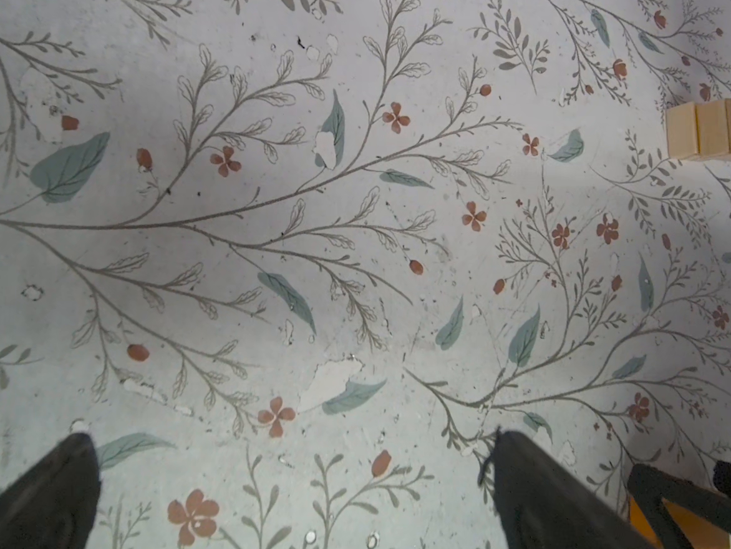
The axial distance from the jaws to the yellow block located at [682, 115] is 19.3 centimeters.
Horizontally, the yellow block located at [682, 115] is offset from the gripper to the right.
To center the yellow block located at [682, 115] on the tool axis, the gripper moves 23.7 centimeters right and 2.3 centimeters up.
